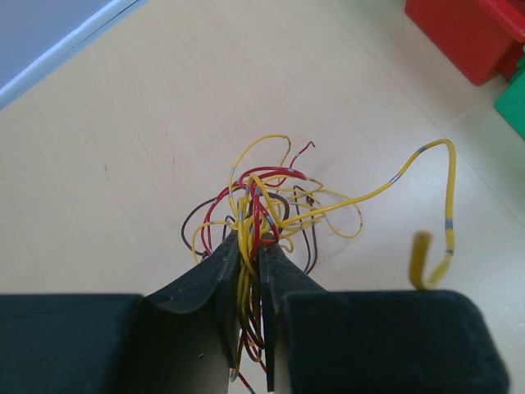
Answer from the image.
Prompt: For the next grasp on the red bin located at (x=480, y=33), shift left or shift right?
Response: Right

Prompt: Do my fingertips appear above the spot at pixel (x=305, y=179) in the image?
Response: No

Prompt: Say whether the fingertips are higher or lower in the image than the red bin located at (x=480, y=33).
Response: Lower

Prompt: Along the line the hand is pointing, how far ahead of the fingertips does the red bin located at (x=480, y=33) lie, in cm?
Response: Approximately 16 cm

